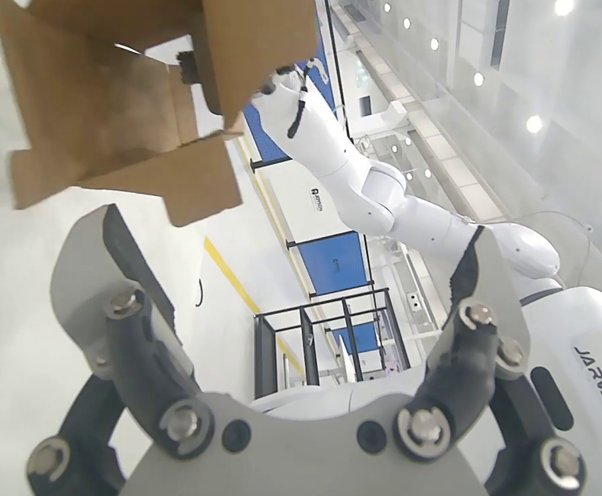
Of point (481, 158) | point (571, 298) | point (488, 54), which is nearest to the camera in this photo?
point (571, 298)

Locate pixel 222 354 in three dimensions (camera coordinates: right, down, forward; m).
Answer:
(-0.476, 0.643, 1.999)

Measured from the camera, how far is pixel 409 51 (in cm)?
574.3

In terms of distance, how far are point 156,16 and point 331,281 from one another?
4720 millimetres

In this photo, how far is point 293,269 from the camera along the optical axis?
4.719 meters

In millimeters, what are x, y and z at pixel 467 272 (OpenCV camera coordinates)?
(54, 8, 103)

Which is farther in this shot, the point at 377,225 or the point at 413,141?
the point at 413,141

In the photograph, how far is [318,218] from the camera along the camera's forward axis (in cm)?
436.8

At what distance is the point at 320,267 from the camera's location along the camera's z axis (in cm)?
470.7

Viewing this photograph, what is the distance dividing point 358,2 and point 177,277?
25.463 feet

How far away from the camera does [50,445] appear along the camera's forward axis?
0.068m

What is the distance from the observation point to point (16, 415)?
22.0 centimetres

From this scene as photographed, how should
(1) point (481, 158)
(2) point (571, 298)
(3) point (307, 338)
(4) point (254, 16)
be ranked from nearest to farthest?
(4) point (254, 16), (2) point (571, 298), (3) point (307, 338), (1) point (481, 158)

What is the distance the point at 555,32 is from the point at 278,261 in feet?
13.570

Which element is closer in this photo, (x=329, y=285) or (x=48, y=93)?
(x=48, y=93)

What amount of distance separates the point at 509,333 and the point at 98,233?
11.8cm

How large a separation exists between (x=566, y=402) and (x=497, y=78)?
5.196 metres

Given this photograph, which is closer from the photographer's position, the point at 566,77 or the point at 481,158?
the point at 566,77

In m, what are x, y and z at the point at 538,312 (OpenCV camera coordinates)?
(0.326, 0.089, 0.429)

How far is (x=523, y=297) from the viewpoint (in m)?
0.498

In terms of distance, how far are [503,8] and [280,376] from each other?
519.1 centimetres

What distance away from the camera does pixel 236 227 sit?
2.726 metres

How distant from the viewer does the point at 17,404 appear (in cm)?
22.2
